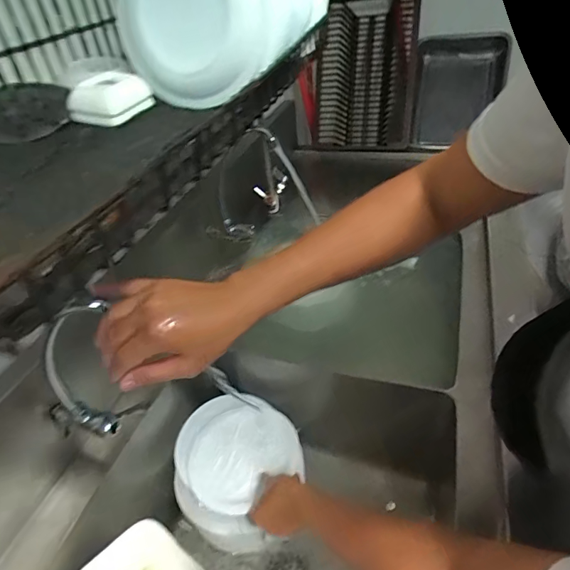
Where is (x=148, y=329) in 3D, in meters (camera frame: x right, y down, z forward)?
(-0.122, 0.040, 0.365)

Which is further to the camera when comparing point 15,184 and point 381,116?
point 381,116

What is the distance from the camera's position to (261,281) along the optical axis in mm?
412

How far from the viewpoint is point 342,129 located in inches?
53.51

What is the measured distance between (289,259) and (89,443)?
1.579ft

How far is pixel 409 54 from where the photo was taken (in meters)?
1.177

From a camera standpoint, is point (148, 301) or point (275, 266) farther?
point (275, 266)

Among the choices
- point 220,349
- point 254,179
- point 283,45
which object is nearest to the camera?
point 220,349

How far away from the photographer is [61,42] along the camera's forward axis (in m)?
0.509

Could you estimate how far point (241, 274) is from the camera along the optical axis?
16.47 inches

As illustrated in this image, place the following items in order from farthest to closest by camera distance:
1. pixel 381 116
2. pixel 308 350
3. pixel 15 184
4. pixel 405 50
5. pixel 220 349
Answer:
pixel 381 116
pixel 405 50
pixel 308 350
pixel 220 349
pixel 15 184

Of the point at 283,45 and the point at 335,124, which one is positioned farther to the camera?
the point at 335,124

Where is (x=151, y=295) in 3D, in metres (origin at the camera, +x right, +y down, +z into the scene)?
(-0.127, 0.010, 0.383)

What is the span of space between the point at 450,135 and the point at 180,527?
50.72 inches

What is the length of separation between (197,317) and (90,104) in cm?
25.2

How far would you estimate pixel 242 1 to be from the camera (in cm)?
40.7

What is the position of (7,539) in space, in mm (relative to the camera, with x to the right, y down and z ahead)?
(-409, 375, 597)

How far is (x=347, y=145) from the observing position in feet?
4.469

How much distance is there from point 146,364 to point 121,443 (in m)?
0.375

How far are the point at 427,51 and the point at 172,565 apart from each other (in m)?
1.371

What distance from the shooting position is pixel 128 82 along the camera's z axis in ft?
1.395

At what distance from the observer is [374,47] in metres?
1.256

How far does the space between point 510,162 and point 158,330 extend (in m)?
0.341
